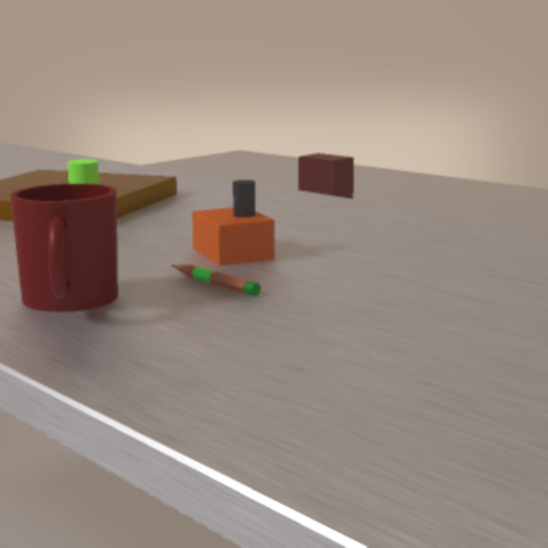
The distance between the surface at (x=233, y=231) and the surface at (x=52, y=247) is 0.195 m.
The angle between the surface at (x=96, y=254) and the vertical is 2 degrees.
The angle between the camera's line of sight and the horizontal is 15 degrees.
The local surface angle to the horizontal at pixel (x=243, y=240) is 90 degrees.
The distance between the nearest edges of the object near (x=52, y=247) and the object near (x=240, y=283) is 0.059 m.
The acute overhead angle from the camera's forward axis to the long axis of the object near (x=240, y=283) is 44 degrees.
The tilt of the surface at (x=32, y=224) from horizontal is 88 degrees.
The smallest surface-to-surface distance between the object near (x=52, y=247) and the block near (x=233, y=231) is 0.099 m.
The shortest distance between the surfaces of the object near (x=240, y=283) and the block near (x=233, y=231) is 0.033 m.
